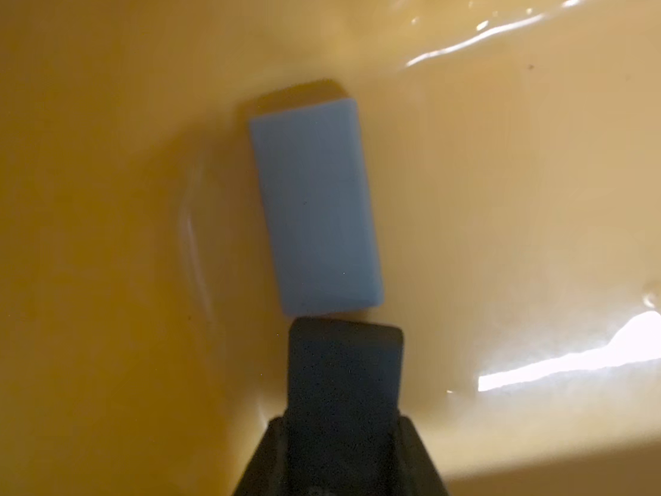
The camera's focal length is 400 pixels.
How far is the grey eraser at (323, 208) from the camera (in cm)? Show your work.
Actual size ≈ 2.4 cm
Endpoints: (265, 218), (370, 200)
Size in the image = √((370 − 265)² + (218 − 200)²) = 107 px
Distance = focal length × actual size ÷ size in the image = 400 × 2.4 ÷ 107 = 9.0 cm
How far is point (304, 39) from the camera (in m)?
0.086
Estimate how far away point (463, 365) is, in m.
0.101
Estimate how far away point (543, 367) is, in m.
0.099
